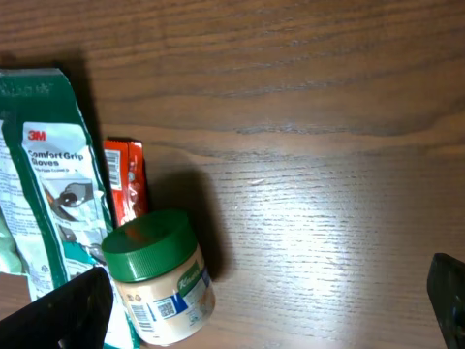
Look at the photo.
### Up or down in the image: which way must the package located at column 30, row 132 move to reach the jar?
down

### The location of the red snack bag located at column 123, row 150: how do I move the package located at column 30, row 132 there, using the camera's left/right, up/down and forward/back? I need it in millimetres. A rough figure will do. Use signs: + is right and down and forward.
80, 16, -5

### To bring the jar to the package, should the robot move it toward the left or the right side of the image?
left

